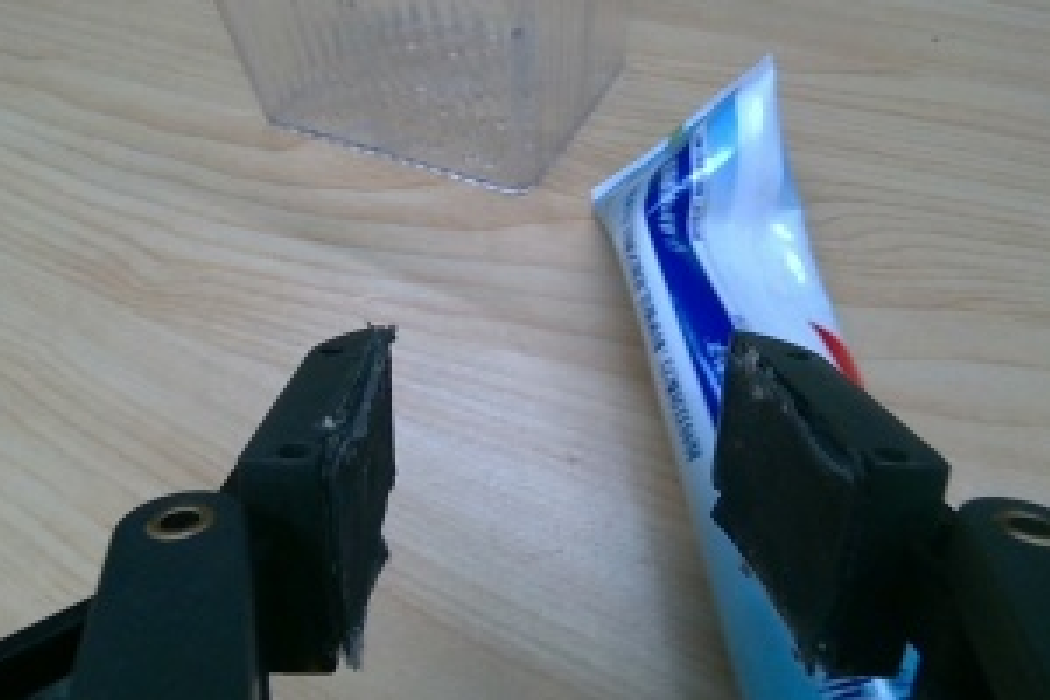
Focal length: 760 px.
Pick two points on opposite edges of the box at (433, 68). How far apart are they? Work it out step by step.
True size ≈ 11.7 cm
Edge pixels: (246, 68), (621, 68)
Size in the image = 621 − 246 = 375 px
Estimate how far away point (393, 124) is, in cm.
22.4
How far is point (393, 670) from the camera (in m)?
0.146
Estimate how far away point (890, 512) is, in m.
0.071
